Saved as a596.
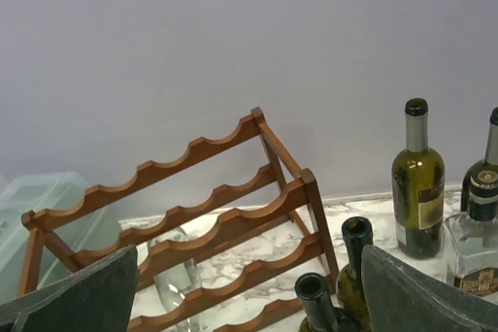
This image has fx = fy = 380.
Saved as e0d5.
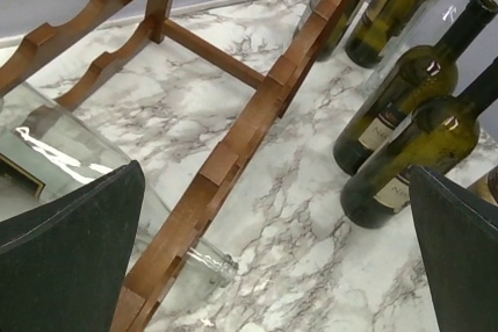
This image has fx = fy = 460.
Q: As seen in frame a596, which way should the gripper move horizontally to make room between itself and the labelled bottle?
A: Left
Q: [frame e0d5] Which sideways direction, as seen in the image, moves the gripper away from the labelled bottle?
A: Left
